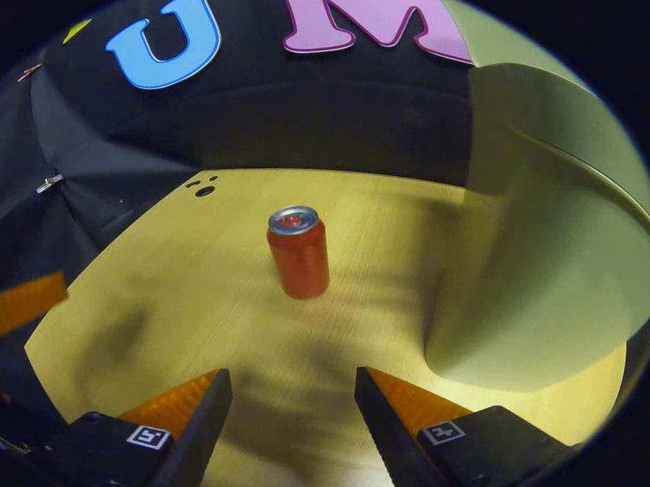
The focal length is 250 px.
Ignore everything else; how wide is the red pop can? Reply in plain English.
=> 0.060 meters or so.
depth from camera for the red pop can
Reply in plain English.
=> It's 0.259 meters away.
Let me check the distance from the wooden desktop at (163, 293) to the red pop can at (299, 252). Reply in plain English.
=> Roughly 0.249 meters.
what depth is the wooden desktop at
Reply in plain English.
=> Its depth is about 0.373 meters.
